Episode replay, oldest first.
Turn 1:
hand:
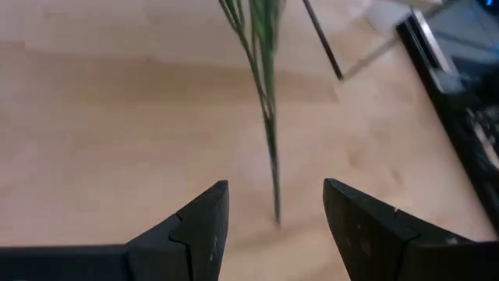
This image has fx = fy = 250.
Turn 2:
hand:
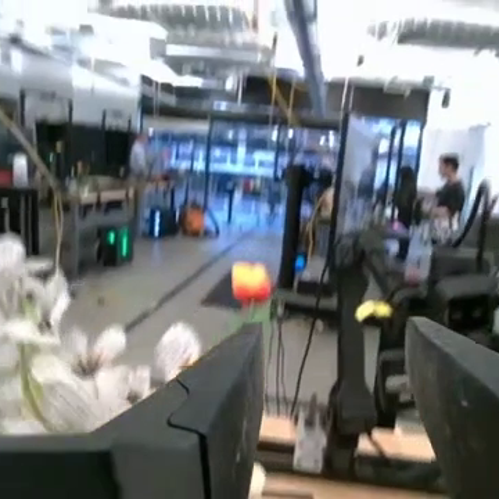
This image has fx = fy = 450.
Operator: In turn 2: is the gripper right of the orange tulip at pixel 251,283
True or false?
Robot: True.
